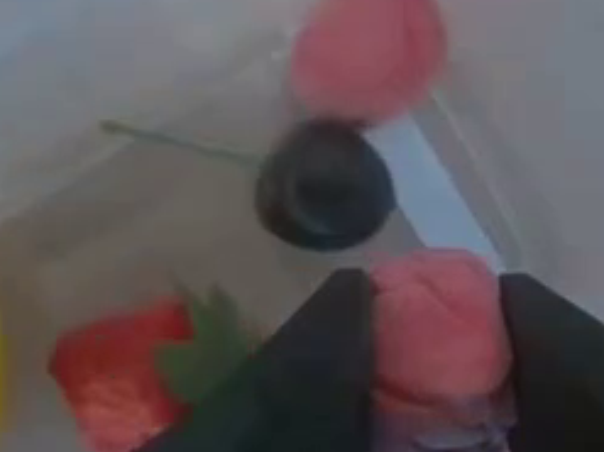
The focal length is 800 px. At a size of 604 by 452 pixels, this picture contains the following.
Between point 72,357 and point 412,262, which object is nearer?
point 412,262

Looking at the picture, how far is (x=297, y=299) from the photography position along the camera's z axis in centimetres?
16.3

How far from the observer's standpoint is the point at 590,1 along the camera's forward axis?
0.16m

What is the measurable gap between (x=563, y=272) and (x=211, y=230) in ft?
0.24

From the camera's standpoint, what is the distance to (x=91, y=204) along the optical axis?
15.9 centimetres

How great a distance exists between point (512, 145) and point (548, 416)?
0.09 m

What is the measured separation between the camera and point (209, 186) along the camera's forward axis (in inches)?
6.28

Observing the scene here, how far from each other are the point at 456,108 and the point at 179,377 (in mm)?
75

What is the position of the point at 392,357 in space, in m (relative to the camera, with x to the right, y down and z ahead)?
(0.011, 0.016, 0.095)

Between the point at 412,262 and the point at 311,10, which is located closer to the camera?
the point at 412,262

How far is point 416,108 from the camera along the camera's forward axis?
16.0cm

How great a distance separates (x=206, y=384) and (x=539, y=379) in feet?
0.27

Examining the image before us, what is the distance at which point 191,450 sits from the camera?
63mm

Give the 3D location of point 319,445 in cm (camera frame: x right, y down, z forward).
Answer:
(0.2, 1.7, 6.5)

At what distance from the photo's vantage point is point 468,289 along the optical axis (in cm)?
9.7

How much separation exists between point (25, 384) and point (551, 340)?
4.52 inches

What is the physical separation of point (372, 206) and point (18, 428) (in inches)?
3.25

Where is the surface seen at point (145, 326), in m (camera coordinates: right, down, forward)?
(-0.029, 0.019, 0.154)

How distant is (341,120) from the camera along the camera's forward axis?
0.495ft

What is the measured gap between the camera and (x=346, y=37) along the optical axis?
0.14m

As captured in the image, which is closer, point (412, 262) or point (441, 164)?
point (412, 262)
